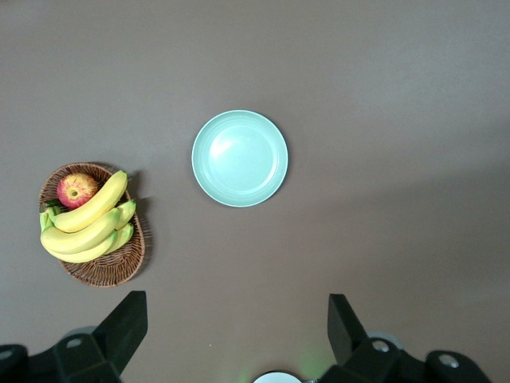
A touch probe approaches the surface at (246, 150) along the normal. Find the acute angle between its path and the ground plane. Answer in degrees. 89
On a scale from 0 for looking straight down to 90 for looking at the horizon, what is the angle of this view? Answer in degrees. 9
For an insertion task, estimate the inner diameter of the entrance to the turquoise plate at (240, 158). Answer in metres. 0.186
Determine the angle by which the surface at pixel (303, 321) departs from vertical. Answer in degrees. 90
